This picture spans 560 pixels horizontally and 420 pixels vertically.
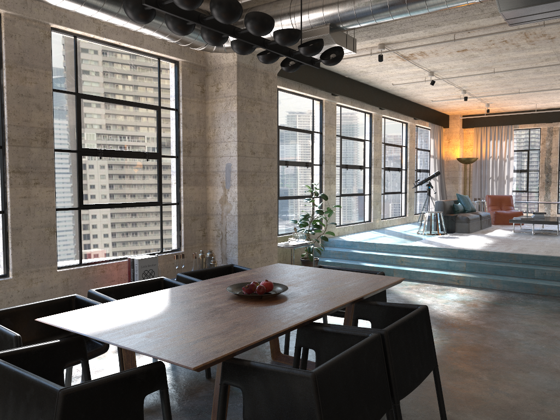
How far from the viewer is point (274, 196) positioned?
7.20m

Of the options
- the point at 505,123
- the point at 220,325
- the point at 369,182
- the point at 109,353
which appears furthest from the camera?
the point at 505,123

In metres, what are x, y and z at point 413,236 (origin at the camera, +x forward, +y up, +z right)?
(9.84, -0.54, 2.71)

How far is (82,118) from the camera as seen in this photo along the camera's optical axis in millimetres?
5344

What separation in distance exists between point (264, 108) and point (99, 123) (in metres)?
2.37

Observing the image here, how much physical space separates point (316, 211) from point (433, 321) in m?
3.18

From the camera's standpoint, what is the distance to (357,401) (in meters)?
2.31

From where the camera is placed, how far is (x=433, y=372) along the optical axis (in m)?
3.16

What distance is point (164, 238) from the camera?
250 inches

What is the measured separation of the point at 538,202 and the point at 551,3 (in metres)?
11.0

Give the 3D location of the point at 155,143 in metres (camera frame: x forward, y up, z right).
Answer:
(6.17, 0.85, -1.59)

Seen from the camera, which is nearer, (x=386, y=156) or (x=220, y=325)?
(x=220, y=325)

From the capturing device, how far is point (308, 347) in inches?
112

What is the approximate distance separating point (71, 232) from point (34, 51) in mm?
1882

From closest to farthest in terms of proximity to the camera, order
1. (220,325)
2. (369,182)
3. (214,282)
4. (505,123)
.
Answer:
(220,325)
(214,282)
(369,182)
(505,123)

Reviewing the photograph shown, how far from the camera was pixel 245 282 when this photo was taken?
11.8 ft

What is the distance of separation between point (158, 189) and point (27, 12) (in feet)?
7.96

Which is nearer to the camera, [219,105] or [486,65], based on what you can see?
[219,105]

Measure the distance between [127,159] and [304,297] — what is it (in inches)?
135

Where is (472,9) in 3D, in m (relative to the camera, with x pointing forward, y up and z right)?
(4.99, 2.06, 1.98)

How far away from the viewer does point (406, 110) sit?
1229 cm

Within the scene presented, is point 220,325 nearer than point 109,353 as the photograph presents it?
Yes

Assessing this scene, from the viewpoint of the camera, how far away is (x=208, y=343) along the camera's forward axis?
7.82 ft
